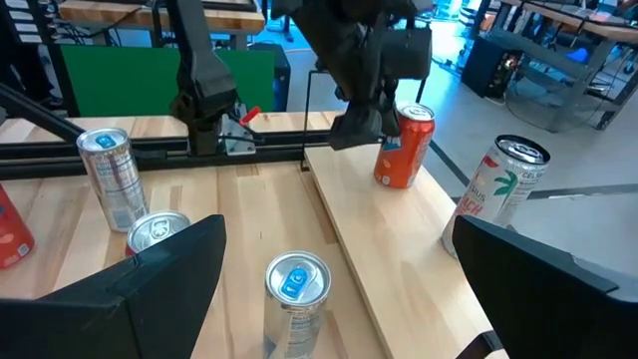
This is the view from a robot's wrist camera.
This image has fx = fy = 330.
Prompt: As seen from the camera, a string stretched from the gripper to the red cola can at pixel (x=16, y=238) would run in which direction, left or right?
Response: Left.

Prompt: Of the orange can at pixel (x=402, y=151) or the red cola can at pixel (x=16, y=238), which would a left-moving sweep hit last?
Response: The red cola can.

